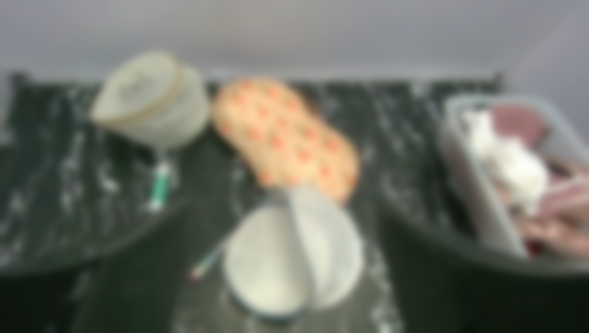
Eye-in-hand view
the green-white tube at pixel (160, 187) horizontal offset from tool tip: 20.5 centimeters left.
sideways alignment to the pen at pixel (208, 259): 11.8 centimeters left.
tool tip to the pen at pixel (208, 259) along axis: 10.0 centimeters.
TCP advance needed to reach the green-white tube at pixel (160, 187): 20.1 centimeters.
